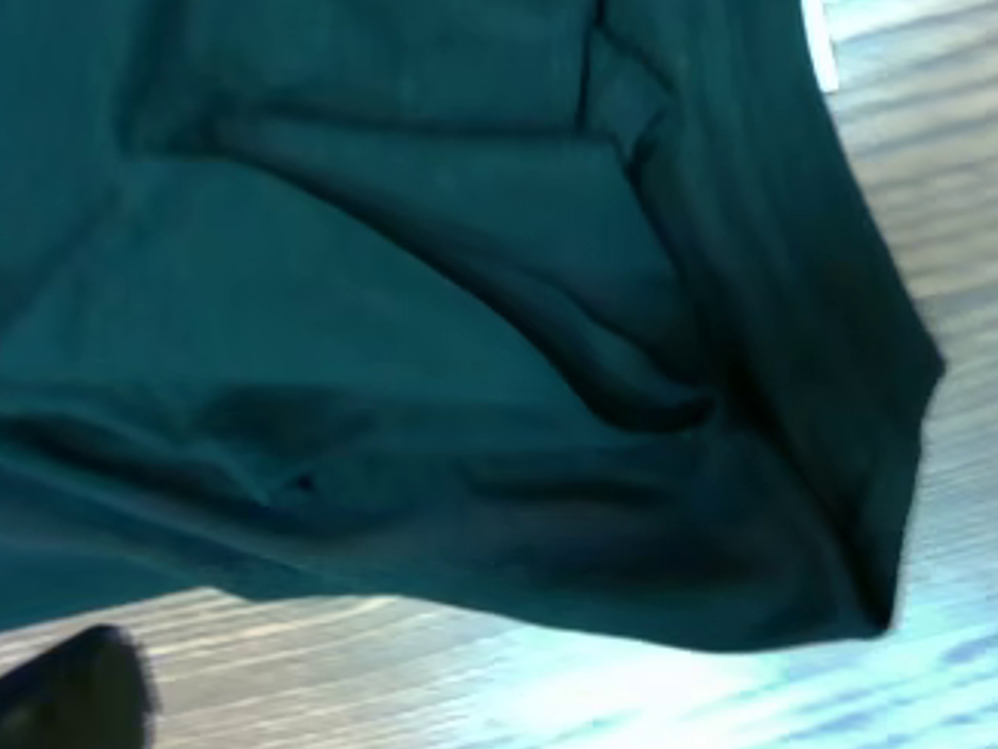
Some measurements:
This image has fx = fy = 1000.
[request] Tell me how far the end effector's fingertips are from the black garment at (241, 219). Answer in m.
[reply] 0.198
